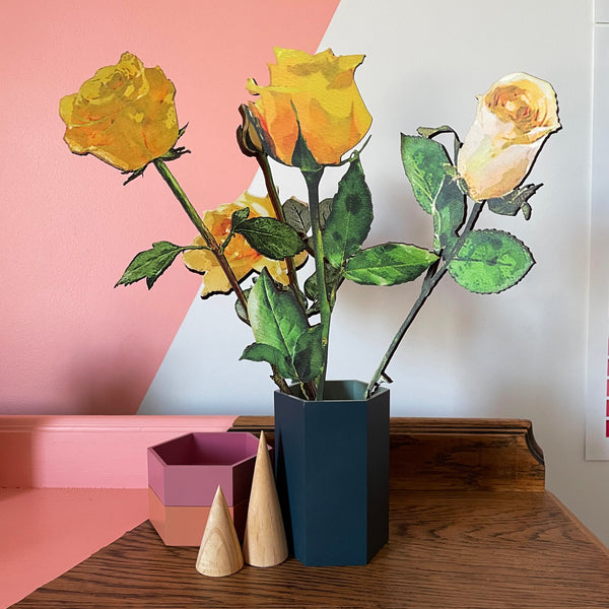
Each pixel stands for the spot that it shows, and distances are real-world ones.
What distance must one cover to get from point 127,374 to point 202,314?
6.3 inches

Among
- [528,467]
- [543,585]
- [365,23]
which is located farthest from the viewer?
[365,23]

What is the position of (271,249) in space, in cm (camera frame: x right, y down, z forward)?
(-3, -5, 58)

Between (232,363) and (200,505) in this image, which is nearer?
(200,505)

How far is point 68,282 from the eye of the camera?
1005 millimetres

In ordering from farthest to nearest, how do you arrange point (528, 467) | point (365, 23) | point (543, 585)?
1. point (365, 23)
2. point (528, 467)
3. point (543, 585)

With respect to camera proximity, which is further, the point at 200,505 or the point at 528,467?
the point at 528,467

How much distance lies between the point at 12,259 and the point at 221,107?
426mm

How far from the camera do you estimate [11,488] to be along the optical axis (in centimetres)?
90

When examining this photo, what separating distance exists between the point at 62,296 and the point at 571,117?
868 millimetres

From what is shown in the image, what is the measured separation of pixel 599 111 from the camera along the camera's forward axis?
0.95 m

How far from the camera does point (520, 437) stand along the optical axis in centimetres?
82

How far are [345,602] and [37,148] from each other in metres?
0.84

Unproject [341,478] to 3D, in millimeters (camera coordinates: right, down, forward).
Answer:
(36, 170, 594)

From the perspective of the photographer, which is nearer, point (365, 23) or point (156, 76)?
point (156, 76)

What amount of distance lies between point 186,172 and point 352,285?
327 millimetres

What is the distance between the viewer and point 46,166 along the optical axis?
1.00 m

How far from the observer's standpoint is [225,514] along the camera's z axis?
0.60 metres

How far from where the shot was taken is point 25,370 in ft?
3.35

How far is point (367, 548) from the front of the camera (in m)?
0.61

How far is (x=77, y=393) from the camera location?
102 centimetres

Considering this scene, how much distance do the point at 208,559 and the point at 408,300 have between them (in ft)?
1.75

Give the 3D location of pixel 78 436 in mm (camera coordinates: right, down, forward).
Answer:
(-335, 196, 903)
